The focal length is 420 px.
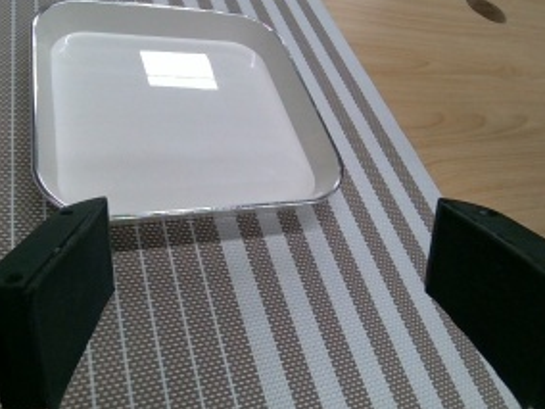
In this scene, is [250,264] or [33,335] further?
[250,264]

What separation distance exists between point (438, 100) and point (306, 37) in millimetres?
113

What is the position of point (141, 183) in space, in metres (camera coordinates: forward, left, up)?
(0.198, 0.064, 0.010)

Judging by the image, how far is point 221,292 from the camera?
0.598 ft

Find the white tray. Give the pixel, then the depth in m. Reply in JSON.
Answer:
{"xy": [173, 112], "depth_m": 0.230}

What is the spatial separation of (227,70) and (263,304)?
6.11 inches

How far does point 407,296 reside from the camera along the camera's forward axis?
0.712ft

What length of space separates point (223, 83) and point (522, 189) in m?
0.219

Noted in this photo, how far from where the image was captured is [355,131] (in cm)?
27.6

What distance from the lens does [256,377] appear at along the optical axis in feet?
0.551

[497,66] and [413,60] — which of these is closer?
[413,60]

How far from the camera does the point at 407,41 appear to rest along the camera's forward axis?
1.218 ft

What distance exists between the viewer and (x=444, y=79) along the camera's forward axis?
0.353m

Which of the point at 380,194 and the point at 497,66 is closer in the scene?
the point at 380,194

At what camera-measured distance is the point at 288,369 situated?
0.572 feet

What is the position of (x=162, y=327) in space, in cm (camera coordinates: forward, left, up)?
(16.5, 4.5, -4.9)

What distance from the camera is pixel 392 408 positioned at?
0.596 ft

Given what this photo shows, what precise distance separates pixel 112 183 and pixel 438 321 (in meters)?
0.174
